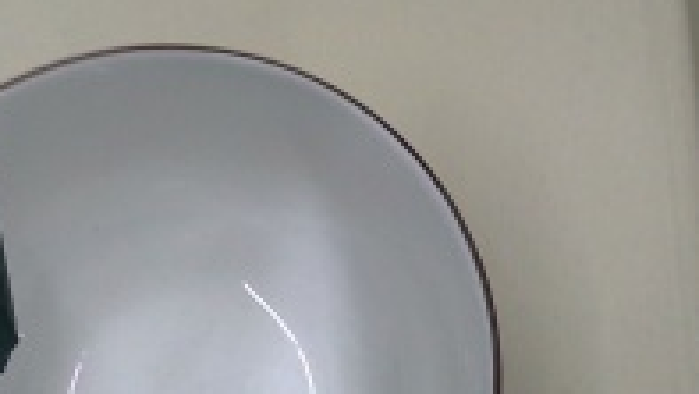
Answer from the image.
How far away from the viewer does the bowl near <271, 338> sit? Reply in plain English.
In this image, the depth of the bowl near <271, 338> is roughly 0.181 meters.

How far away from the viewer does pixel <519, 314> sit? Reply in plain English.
In this image, the depth of pixel <519, 314> is roughly 0.185 meters.

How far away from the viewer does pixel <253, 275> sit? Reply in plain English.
In this image, the depth of pixel <253, 275> is roughly 0.181 meters.

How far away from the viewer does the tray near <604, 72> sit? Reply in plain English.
In this image, the depth of the tray near <604, 72> is roughly 0.214 meters.

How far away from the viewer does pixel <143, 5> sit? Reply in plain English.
In this image, the depth of pixel <143, 5> is roughly 0.231 meters.

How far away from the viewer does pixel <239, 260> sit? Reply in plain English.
In this image, the depth of pixel <239, 260> is roughly 0.182 meters.

